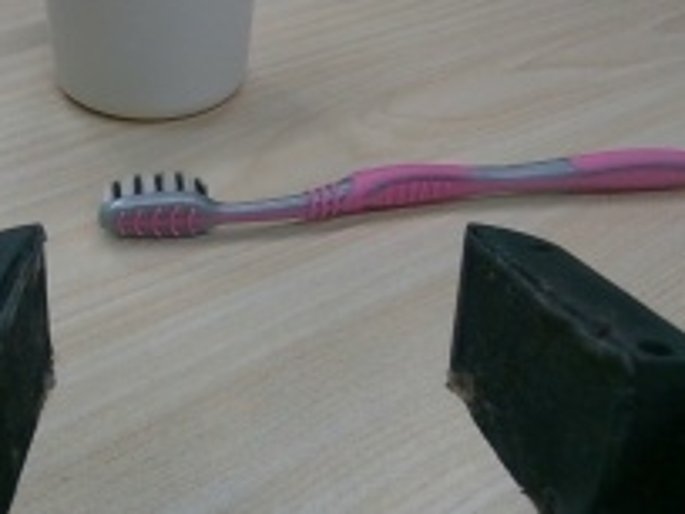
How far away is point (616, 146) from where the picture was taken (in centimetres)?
26.5

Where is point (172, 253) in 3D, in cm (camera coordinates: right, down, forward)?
(-4.5, -0.1, 18.8)

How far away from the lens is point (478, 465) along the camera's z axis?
0.512 ft

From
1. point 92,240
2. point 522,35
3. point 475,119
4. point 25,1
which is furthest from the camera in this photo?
point 522,35

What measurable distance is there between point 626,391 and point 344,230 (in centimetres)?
13.6

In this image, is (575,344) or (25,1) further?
(25,1)

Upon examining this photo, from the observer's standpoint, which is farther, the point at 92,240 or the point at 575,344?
the point at 92,240

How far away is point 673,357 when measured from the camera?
0.07 meters

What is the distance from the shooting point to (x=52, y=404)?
145 mm

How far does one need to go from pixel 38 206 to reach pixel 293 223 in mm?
72

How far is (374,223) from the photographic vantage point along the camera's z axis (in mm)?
211

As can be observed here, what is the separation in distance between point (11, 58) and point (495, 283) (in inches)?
8.99

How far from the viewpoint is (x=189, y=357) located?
6.37 inches

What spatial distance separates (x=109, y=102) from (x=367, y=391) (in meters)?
0.13

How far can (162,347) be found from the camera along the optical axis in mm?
163

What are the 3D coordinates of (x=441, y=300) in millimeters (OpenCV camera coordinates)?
(23, 11, 191)

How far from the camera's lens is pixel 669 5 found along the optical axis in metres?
0.38

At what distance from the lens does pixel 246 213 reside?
0.647ft

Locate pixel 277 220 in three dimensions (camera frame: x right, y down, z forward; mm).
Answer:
(-18, -10, 201)

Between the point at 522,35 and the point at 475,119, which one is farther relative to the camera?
the point at 522,35

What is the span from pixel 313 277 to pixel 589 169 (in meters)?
0.10

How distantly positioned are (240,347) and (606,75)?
0.684ft

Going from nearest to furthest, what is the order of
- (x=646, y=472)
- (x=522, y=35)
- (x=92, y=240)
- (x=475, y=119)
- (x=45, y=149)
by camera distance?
(x=646, y=472) < (x=92, y=240) < (x=45, y=149) < (x=475, y=119) < (x=522, y=35)
